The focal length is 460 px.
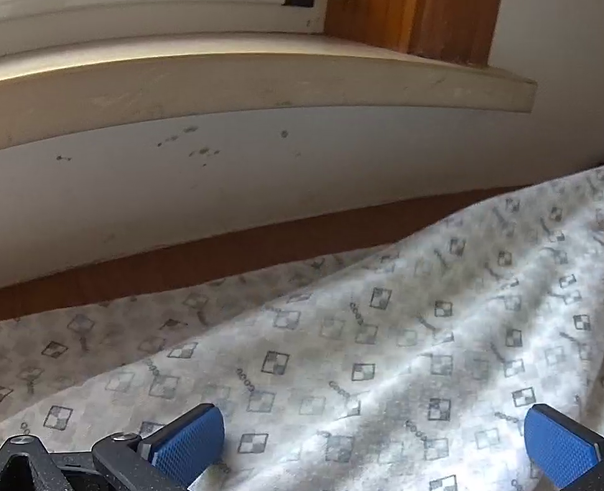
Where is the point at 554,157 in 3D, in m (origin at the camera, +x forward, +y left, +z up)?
(0.435, -0.260, 0.099)

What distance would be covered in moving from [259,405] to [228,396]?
0.01 m

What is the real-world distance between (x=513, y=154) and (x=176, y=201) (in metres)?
0.30

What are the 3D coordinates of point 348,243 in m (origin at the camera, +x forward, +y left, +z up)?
(0.282, -0.028, 0.002)

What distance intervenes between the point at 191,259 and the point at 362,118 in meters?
0.14

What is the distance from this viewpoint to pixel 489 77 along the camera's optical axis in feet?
0.92

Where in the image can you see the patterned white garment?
(396, 356)

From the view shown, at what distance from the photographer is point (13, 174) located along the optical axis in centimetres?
19.5

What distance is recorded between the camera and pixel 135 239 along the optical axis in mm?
248

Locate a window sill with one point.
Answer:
(191, 81)

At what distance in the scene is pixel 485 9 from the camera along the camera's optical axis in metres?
0.28

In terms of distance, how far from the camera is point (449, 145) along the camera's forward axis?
342 mm

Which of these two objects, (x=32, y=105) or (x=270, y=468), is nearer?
(x=270, y=468)

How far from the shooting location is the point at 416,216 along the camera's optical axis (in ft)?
1.07

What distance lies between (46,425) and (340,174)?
0.747 feet

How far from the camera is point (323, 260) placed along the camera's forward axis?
250mm

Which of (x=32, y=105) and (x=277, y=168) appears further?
(x=277, y=168)

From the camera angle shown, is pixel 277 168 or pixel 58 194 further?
pixel 277 168

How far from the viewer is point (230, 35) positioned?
28.0 centimetres
